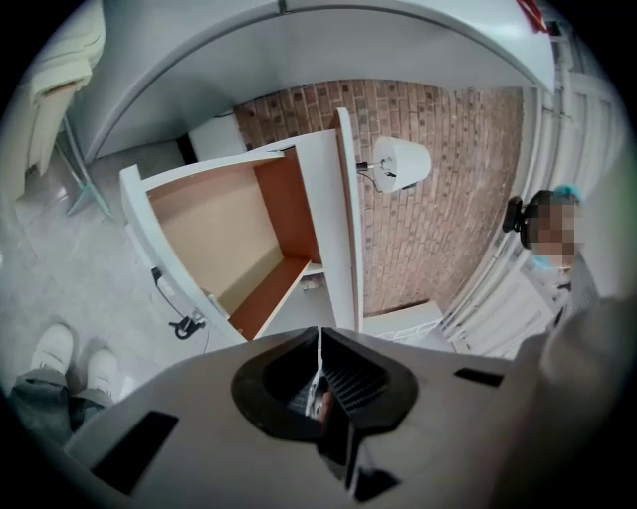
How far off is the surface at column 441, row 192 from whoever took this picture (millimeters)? approximately 870 mm
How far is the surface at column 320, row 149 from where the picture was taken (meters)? approximately 0.258 m
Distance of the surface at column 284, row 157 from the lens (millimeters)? approximately 293 mm
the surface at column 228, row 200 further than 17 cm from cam yes
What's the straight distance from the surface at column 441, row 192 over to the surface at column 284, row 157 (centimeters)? approximately 113.9 cm
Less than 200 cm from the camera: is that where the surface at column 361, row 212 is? yes
